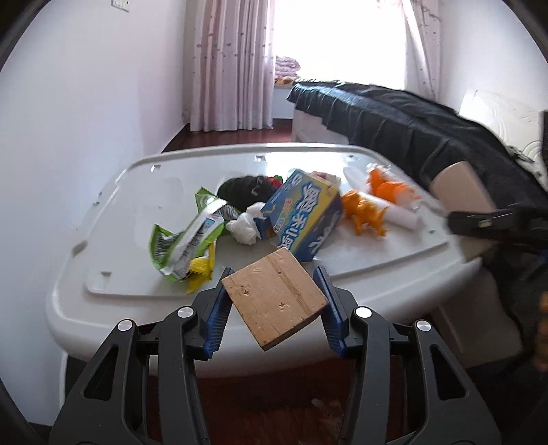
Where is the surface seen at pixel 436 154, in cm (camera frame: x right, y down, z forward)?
(35.4, -15.0, 34.2)

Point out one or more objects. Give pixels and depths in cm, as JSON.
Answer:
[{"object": "white table", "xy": [343, 157], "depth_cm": 46.8}]

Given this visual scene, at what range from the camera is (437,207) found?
12.29 inches

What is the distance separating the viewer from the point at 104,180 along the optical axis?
0.565m

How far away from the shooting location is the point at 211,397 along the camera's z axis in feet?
0.806

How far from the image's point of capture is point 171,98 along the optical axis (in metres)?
1.265

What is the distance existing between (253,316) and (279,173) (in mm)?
327

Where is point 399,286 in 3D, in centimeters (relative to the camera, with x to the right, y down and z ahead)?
(13.2, 6.7, 18.7)

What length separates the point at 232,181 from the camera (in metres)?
0.277

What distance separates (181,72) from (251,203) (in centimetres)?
193.8

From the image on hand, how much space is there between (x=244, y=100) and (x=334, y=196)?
1945 mm

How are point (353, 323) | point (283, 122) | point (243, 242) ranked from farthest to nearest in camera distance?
point (283, 122) > point (243, 242) > point (353, 323)

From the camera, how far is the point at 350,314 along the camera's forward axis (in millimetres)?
77

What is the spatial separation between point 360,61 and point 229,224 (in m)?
2.984

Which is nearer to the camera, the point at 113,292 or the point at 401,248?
the point at 113,292

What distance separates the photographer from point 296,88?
1219 millimetres

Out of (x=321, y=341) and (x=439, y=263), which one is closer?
(x=321, y=341)

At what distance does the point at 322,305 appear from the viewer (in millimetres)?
81
